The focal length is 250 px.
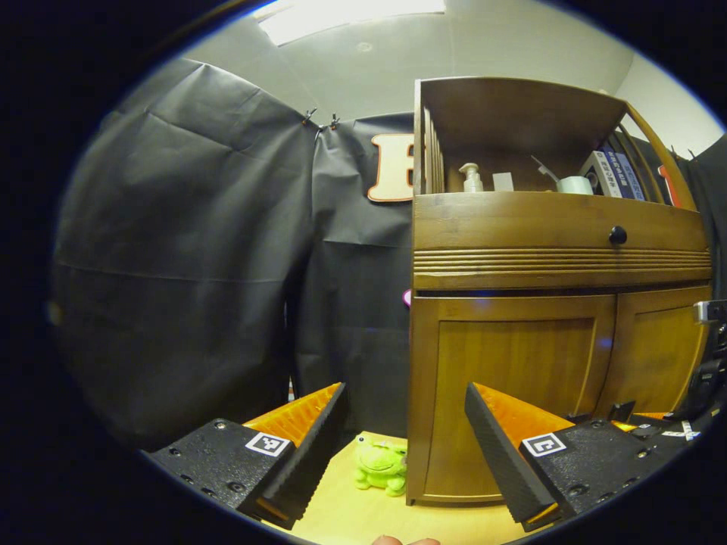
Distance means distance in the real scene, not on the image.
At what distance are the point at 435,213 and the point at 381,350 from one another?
558 mm

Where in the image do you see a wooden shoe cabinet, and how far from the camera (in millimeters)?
(562,250), 214 millimeters

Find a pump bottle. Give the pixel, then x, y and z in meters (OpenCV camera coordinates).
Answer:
(471, 178), at (0.237, -0.249, 0.475)

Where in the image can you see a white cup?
[575, 185]

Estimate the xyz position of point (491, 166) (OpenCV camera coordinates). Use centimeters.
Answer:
(34.7, -34.8, 55.2)

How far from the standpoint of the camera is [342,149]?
785mm

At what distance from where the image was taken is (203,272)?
0.412 m

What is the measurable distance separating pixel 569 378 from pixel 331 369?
0.616 m

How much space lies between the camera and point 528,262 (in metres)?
0.232

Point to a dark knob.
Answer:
[618,236]

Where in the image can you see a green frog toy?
(380, 465)

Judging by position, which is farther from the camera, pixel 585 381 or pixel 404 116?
pixel 404 116

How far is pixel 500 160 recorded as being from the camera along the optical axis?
541mm

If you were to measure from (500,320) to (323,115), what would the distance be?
104.3 centimetres

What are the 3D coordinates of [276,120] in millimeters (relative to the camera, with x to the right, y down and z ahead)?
(-292, -515, 569)

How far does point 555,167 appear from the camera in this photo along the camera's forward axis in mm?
469

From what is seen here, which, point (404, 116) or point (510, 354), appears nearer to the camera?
point (510, 354)

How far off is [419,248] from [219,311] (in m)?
0.410

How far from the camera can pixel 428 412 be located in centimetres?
27.0

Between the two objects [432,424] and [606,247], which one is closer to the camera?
[606,247]

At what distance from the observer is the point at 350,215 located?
0.753 m

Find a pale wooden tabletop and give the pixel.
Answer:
(350,515)

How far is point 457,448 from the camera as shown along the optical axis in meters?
0.247
